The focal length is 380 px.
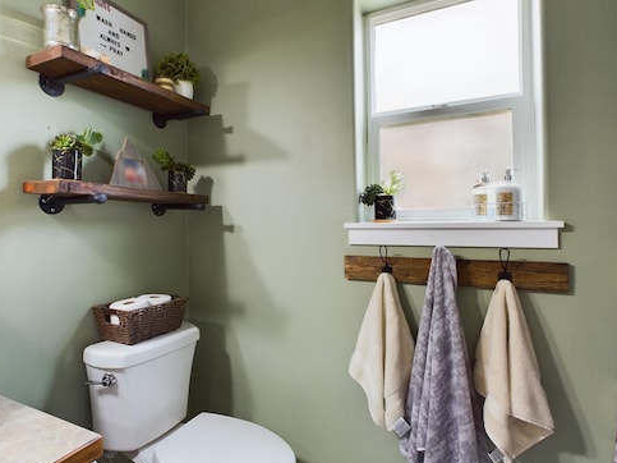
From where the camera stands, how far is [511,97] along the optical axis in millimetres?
1374

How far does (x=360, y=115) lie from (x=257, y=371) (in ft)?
3.75

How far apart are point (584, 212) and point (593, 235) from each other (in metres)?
0.07

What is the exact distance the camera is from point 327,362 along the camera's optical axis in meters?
1.48

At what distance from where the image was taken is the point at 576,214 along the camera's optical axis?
1177 mm

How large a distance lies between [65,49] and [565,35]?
149 centimetres

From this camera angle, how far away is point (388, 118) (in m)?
1.53

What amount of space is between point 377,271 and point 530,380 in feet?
1.79

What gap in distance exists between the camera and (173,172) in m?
1.52

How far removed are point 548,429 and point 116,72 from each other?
67.8 inches

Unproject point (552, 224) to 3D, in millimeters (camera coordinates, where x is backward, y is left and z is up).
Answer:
(-1166, -714, 20)

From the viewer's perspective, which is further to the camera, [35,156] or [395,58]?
[395,58]

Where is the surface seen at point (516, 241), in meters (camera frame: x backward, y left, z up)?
(-1.21, -0.64, -0.03)

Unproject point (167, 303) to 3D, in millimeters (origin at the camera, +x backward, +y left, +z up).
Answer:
(-1381, 534, -273)

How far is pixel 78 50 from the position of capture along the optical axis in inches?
46.8

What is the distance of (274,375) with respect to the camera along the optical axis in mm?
1574

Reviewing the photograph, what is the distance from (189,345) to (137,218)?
22.2 inches

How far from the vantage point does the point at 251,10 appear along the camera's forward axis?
162 centimetres

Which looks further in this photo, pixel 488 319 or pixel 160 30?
pixel 160 30

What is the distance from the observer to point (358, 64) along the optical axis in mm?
1479

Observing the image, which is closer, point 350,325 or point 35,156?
point 35,156
